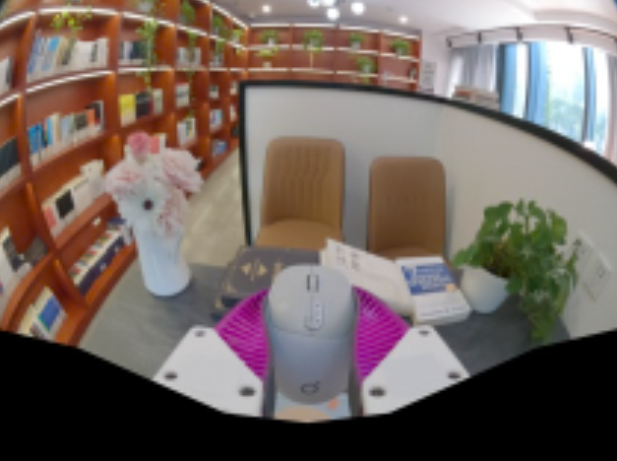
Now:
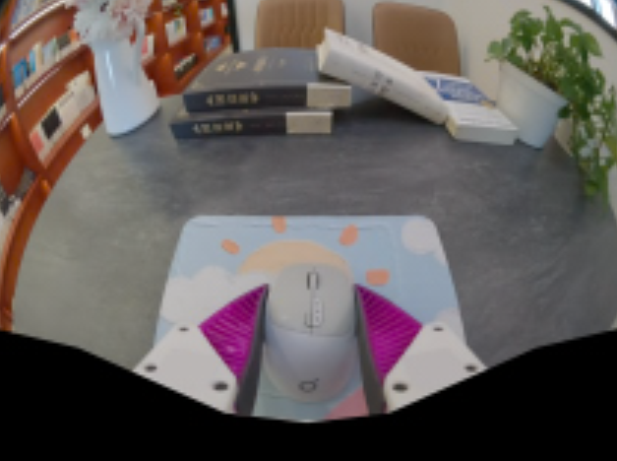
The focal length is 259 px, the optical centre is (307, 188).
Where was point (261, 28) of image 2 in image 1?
[269, 170]
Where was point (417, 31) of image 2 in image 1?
[408, 183]
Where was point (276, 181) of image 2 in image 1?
hidden
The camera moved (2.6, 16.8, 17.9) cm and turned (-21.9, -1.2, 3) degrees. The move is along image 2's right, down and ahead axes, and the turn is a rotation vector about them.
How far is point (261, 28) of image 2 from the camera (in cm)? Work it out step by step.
Same point in image 1: (269, 170)
Lens distortion: too large to triangulate
Depth by eye ≈ 99.3 cm
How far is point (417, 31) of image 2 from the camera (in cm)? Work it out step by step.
Same point in image 1: (408, 183)
Lens distortion: too large to triangulate
Depth by eye ≈ 79.8 cm
